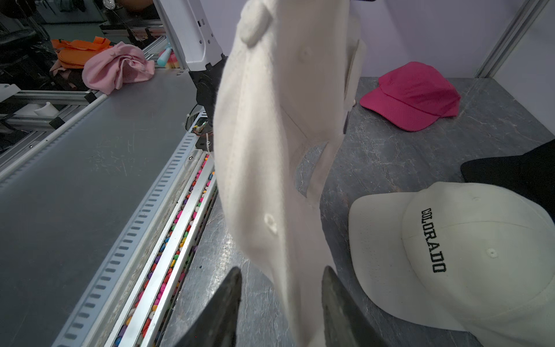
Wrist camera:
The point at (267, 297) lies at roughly 27.2 cm from the camera.
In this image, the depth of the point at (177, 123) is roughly 54.1 cm.
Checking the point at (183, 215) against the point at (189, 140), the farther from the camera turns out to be the point at (189, 140).
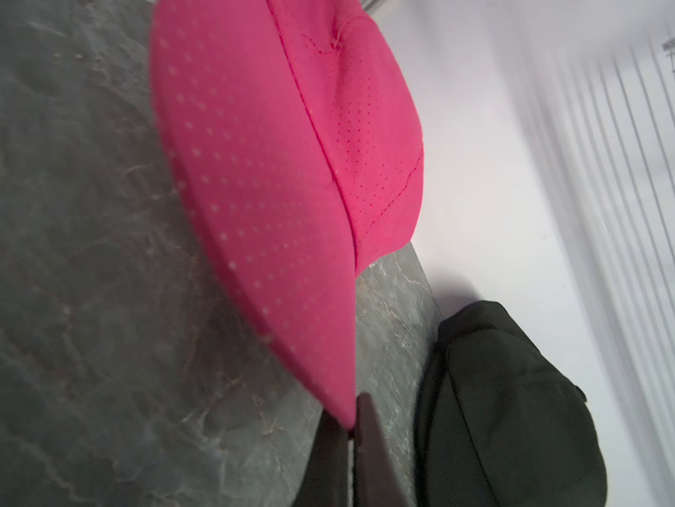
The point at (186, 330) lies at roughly 13.4 cm from the camera.
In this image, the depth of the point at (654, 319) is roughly 33.6 cm.
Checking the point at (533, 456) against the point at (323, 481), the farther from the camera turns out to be the point at (533, 456).
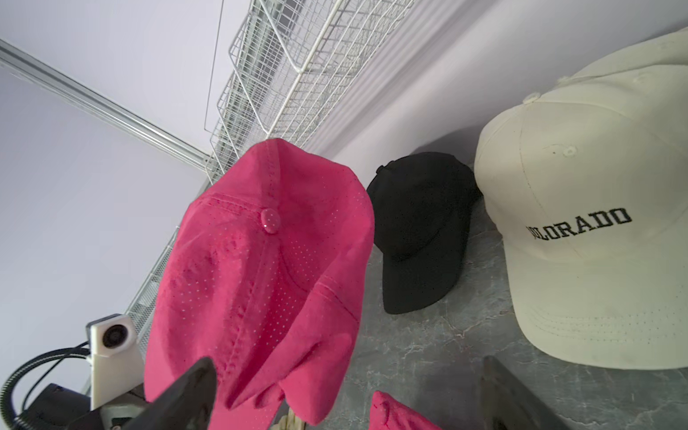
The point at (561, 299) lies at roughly 26.9 cm from the camera.
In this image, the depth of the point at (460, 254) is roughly 40.5 cm.
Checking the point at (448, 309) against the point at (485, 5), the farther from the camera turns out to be the point at (448, 309).
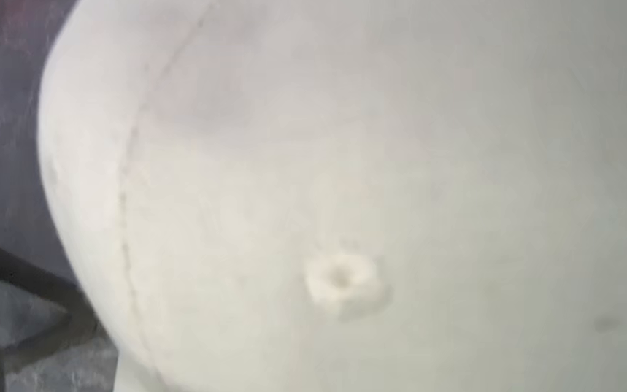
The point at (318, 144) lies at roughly 7.0 cm from the camera.
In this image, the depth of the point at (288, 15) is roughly 7.4 cm.
